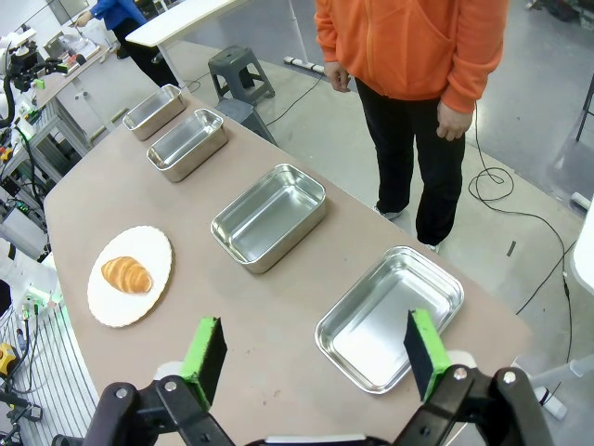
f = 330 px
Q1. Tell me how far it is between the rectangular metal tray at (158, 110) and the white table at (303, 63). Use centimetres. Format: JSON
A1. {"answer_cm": 189.3}

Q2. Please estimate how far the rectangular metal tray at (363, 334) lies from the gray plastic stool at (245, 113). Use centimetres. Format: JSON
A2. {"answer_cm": 137.6}

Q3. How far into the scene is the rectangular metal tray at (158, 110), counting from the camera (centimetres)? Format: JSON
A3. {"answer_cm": 83.1}

